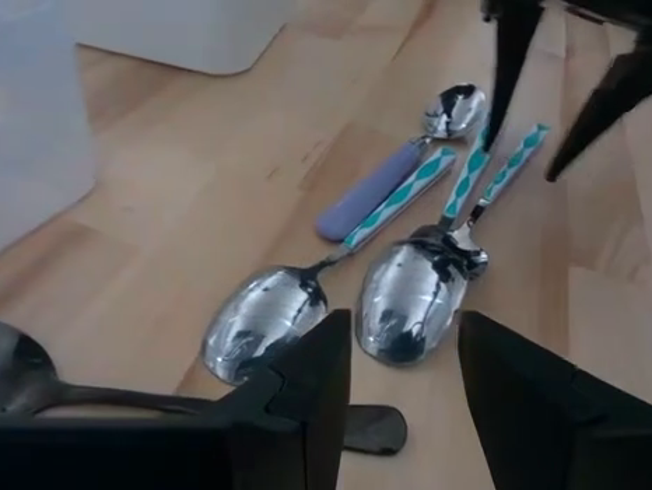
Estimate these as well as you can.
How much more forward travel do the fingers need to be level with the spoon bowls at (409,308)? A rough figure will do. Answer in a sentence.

Counting only the direction the gripper points, the spoon bowls at (409,308) is ahead of the jaw tips by 0.07 metres.

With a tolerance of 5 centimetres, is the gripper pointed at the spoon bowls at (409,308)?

Yes.

